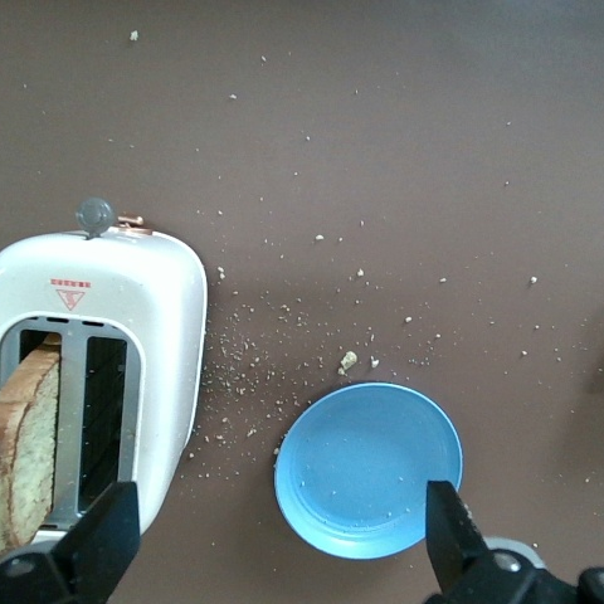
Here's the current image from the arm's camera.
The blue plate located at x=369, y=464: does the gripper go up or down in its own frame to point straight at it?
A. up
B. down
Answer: B.
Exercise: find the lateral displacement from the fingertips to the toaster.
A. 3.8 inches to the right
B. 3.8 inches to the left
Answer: B.
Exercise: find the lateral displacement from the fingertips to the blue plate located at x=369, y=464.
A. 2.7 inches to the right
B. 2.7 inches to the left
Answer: A.
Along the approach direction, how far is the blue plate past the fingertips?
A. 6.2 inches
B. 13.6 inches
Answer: B.
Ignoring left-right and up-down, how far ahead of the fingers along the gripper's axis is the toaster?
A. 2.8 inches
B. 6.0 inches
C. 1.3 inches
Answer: B.
